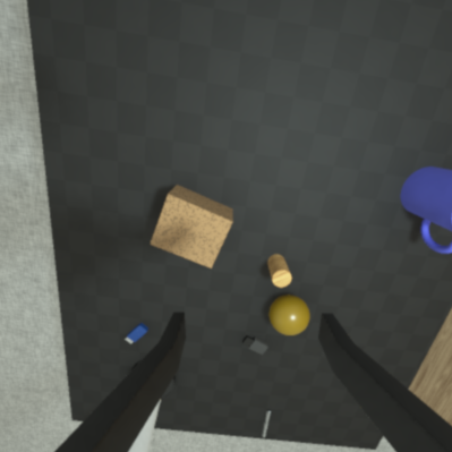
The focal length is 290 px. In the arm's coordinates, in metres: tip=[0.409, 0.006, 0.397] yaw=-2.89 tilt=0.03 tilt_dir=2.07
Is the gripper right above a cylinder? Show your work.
Cylinder: at (279, 271)
Spot straight below the gripper: (237, 192)
Error right in the image ~ 0.061 m
Error up in the image ~ -0.104 m
Image right, in the arm's axes = (cos(yaw), sin(yaw)) = (cos(-2.89), sin(-2.89)) = (-0.969, -0.249)
Image up, in the arm's axes = (-sin(yaw), cos(yaw)) = (0.249, -0.969)
Move = error right * image right + error up * image up = 0.061 * (-0.969, -0.249) + (-0.104) * (0.249, -0.969) = (-0.085, 0.086) m
Goal = tip + move = (0.409, 0.006) + (-0.085, 0.086) = (0.324, 0.092) m
Distance to move = sqrt((-0.085)**2 + 0.086**2) = 0.121 m
Lined up (within 0.02 m)? 0.121 >= 0.02, so no
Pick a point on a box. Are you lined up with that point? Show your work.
Box: at (193, 226)
Spot straight below the gripper: (237, 192)
Error right in the image ~ -0.061 m
Error up in the image ~ -0.032 m
Image right, in the arm's axes = (cos(yaw), sin(yaw)) = (cos(-2.89), sin(-2.89)) = (-0.969, -0.249)
Image up, in the arm's axes = (-sin(yaw), cos(yaw)) = (0.249, -0.969)
Move = error right * image right + error up * image up = -0.061 * (-0.969, -0.249) + (-0.032) * (0.249, -0.969) = (0.051, 0.046) m
Goal = tip + move = (0.409, 0.006) + (0.051, 0.046) = (0.460, 0.052) m
Distance to move = sqrt(0.051**2 + 0.046**2) = 0.069 m
Lined up (within 0.02 m)? 0.069 >= 0.02, so no
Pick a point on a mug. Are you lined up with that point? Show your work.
Mug: at (443, 198)
Spot straight below the gripper: (237, 192)
Error right in the image ~ 0.247 m
Error up in the image ~ 0.010 m (as if seen from straight overhead; perspective puts the point's pixel below the landing spot)
Image right, in the arm's axes = (cos(yaw), sin(yaw)) = (cos(-2.89), sin(-2.89)) = (-0.969, -0.249)
Image up, in the arm's axes = (-sin(yaw), cos(yaw)) = (0.249, -0.969)
Move = error right * image right + error up * image up = 0.247 * (-0.969, -0.249) + 0.010 * (0.249, -0.969) = (-0.237, -0.071) m
Goal = tip + move = (0.409, 0.006) + (-0.237, -0.071) = (0.172, -0.065) m
Distance to move = sqrt((-0.237)**2 + (-0.071)**2) = 0.247 m
Lined up (within 0.02 m)? 0.247 >= 0.02, so no
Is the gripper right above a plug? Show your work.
Plug: at (255, 344)
Spot straight below the gripper: (237, 192)
Error right in the image ~ 0.036 m
Error up in the image ~ -0.280 m
Image right, in the arm's axes = (cos(yaw), sin(yaw)) = (cos(-2.89), sin(-2.89)) = (-0.969, -0.249)
Image up, in the arm's axes = (-sin(yaw), cos(yaw)) = (0.249, -0.969)
Move = error right * image right + error up * image up = 0.036 * (-0.969, -0.249) + (-0.280) * (0.249, -0.969) = (-0.105, 0.262) m
Goal = tip + move = (0.409, 0.006) + (-0.105, 0.262) = (0.304, 0.268) m
Distance to move = sqrt((-0.105)**2 + 0.262**2) = 0.282 m
Lined up (within 0.02 m)? 0.282 >= 0.02, so no
